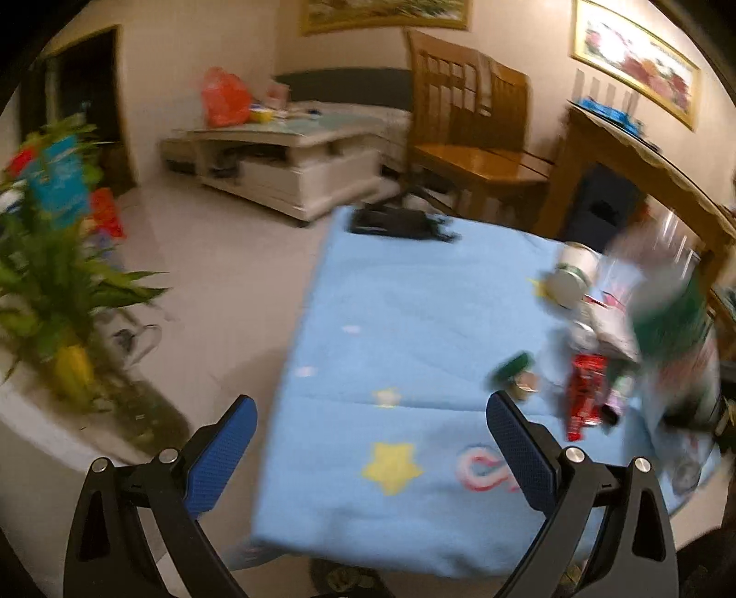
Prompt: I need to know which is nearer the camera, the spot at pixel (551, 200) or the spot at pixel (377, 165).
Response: spot at pixel (551, 200)

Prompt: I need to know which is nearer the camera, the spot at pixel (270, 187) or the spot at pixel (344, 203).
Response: spot at pixel (270, 187)

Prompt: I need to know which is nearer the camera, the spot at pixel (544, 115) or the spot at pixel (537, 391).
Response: spot at pixel (537, 391)

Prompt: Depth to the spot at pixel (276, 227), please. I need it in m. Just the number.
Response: 1.24

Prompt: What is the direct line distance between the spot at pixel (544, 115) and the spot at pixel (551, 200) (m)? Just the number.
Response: 1.49

